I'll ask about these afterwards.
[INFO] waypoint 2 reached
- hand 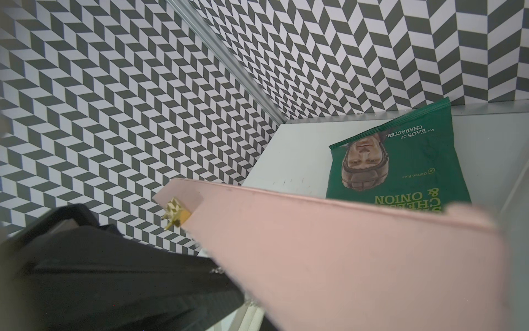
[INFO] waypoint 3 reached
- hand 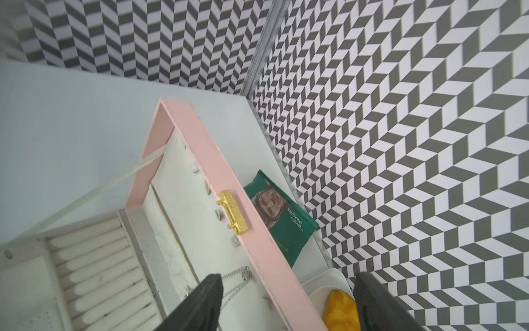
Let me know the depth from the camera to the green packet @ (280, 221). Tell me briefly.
About 0.445 meters.
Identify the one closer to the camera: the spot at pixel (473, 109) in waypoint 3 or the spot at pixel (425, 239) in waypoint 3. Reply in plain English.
The spot at pixel (473, 109) in waypoint 3, by the look of it.
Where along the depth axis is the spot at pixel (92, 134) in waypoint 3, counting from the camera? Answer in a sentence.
The depth is 0.353 meters.
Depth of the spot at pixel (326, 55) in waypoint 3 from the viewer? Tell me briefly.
Close to 0.415 meters.
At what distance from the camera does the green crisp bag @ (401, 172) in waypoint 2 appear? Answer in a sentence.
I'd estimate 0.262 meters.
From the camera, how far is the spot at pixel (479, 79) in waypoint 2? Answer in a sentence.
Its depth is about 0.234 meters.
